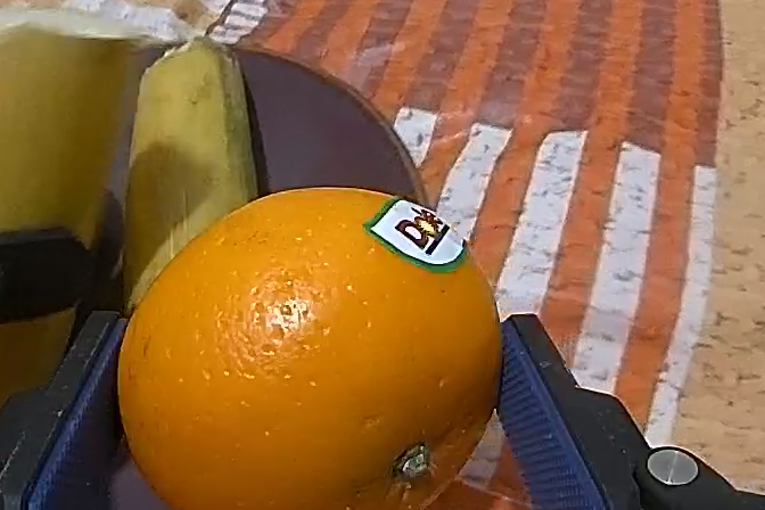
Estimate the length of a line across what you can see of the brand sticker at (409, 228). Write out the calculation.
True span ~ 1.4 cm
Opposite edges: (383, 209), (457, 262)
Apparent span = sqrt((457 - 383)**2 + (262 - 209)**2) = 91 px
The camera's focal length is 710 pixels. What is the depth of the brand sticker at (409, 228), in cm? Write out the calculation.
Depth = focal length * true span / apparent span = 710 * 1.4 / 91 = 10.9 cm
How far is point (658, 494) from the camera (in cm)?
6.8
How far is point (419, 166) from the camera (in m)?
0.20
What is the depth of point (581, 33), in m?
0.23
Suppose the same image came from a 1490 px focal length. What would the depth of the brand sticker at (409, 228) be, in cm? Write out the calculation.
Depth = focal length * true span / apparent span = 1490 * 1.4 / 91 = 22.9 cm
